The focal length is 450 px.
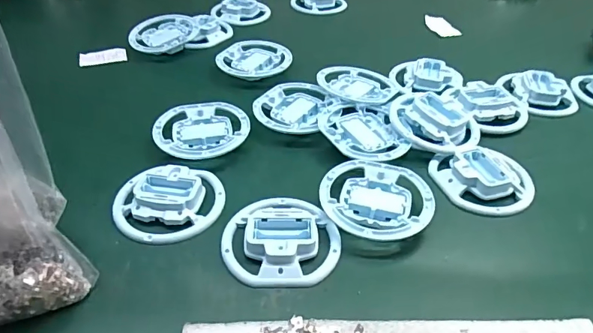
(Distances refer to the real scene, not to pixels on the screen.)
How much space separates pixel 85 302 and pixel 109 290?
1.9cm

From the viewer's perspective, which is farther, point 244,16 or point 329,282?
point 244,16

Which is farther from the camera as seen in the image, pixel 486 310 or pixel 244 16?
pixel 244 16

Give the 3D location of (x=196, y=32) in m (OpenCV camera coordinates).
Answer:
(-0.163, -0.217, 0.723)

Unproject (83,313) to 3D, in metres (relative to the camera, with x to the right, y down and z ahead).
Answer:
(-0.169, 0.116, 0.354)

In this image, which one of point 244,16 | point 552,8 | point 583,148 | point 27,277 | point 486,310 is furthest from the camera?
point 552,8

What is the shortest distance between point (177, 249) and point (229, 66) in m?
0.320

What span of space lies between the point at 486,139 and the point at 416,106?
0.096m

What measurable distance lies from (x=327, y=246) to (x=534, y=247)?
0.194m

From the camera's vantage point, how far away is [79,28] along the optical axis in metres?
0.926

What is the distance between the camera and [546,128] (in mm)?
559

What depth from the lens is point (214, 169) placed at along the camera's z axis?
479mm

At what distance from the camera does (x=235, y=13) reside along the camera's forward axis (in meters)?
0.810

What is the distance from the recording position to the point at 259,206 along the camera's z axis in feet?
1.414

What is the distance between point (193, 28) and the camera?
2.381ft

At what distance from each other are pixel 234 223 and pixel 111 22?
75.1cm

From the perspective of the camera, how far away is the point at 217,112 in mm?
547

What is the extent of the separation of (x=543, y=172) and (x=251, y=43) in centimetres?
44.2

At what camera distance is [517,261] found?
0.403 metres

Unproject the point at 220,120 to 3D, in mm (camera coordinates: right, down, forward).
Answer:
(-92, -56, 540)

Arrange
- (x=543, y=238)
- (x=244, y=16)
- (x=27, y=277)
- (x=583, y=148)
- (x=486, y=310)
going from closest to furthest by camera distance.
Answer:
(x=27, y=277)
(x=486, y=310)
(x=543, y=238)
(x=583, y=148)
(x=244, y=16)

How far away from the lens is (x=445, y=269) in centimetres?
39.5
